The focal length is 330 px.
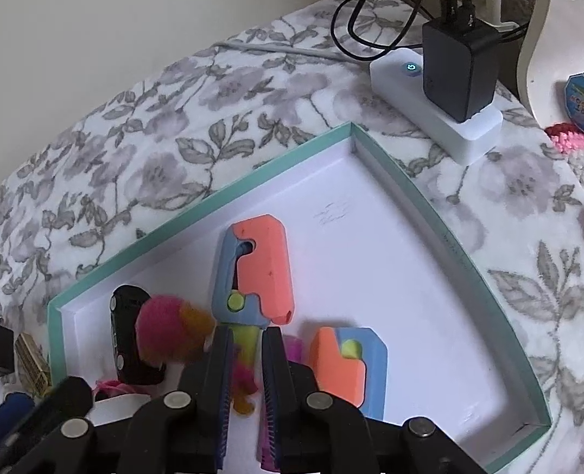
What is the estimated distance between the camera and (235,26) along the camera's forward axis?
0.41 meters

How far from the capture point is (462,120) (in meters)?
0.20

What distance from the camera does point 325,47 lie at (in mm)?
322

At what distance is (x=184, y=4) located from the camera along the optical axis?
357mm

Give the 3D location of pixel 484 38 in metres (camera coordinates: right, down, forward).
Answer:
(0.119, -0.116, 0.148)

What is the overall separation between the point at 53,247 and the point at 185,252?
0.616 ft

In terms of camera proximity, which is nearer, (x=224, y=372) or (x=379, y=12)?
(x=224, y=372)

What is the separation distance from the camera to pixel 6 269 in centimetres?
31.2

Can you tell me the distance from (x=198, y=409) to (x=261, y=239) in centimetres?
14.5

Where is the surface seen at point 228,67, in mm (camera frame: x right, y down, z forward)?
(-68, -199, 350)

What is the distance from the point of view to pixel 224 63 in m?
0.36

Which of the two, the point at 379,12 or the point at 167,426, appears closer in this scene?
the point at 167,426

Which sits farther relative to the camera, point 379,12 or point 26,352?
point 379,12

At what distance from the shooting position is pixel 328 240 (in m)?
0.22

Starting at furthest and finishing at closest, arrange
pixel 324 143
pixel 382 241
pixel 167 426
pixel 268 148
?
pixel 268 148 → pixel 324 143 → pixel 382 241 → pixel 167 426

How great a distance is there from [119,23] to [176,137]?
0.23m

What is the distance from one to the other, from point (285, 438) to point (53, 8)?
0.52 meters

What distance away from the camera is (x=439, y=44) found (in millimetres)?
167

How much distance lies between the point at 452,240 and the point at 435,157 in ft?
0.28

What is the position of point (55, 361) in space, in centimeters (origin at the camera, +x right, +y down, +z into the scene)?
(-18.7, 10.1, 20.6)

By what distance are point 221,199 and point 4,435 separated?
0.21 m

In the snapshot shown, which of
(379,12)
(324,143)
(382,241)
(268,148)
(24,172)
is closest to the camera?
(382,241)

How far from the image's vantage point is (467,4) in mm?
137
